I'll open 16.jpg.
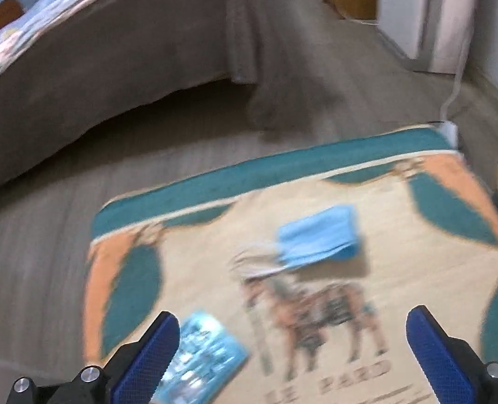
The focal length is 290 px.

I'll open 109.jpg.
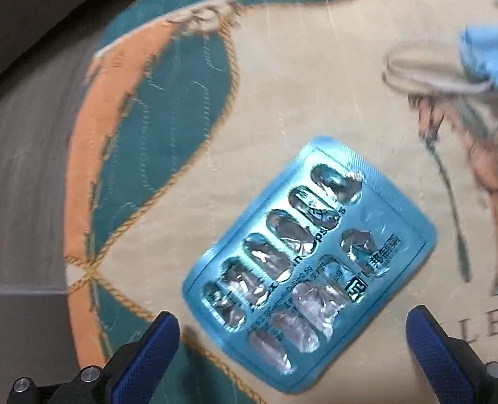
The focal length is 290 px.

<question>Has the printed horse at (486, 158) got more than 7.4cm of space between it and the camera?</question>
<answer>Yes.</answer>
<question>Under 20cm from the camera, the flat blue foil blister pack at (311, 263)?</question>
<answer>Yes.</answer>
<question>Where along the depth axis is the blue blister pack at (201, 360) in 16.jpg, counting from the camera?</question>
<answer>22.9cm.</answer>
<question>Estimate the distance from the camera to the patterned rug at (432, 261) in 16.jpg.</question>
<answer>24.0cm.</answer>
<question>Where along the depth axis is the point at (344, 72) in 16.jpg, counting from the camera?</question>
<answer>89.6cm.</answer>
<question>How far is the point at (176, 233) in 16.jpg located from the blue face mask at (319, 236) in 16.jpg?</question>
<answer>16.3cm.</answer>
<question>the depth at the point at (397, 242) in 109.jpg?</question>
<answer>9.8cm.</answer>
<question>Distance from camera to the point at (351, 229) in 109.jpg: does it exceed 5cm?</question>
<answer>Yes.</answer>
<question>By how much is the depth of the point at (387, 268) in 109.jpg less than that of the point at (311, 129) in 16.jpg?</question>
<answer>63.7cm.</answer>
